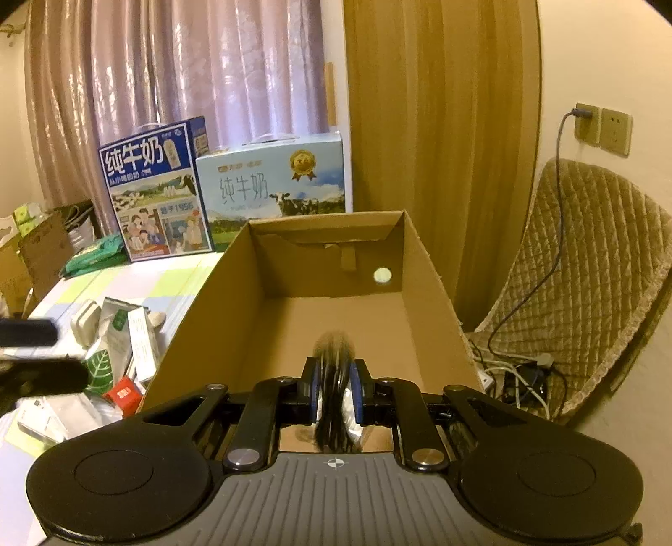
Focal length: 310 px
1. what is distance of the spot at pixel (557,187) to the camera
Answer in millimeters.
532 mm
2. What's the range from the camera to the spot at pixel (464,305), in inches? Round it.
36 in
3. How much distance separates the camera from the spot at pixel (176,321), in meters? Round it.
0.44 m
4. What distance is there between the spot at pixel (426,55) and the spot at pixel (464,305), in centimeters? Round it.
71 cm
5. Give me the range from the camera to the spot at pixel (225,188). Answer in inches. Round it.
21 in
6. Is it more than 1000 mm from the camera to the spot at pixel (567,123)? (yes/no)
No
